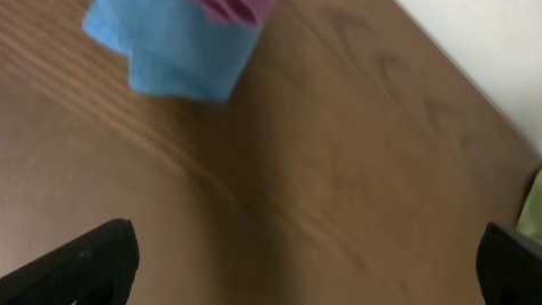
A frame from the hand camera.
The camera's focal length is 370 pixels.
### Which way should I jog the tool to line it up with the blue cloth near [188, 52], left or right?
left

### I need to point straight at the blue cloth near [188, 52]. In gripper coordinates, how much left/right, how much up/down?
left 9.7 centimetres; down 2.3 centimetres

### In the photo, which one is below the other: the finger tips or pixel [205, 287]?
pixel [205, 287]

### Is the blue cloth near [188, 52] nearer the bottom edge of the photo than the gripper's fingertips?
no

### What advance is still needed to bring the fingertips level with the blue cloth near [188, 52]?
about 23.1 centimetres

